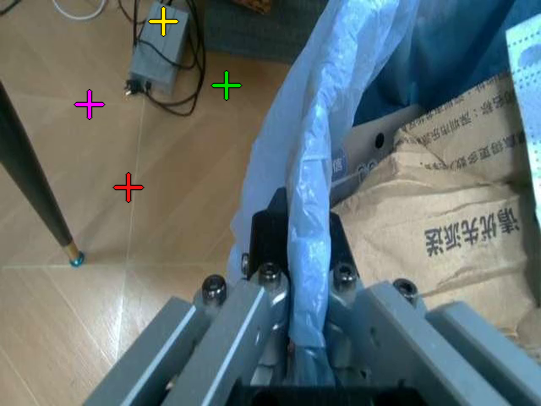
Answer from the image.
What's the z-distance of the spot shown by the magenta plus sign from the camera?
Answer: 85.5 centimeters
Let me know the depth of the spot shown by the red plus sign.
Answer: 80.4 centimeters
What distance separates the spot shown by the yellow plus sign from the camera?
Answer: 95.1 centimeters
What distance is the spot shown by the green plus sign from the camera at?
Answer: 98.5 centimeters
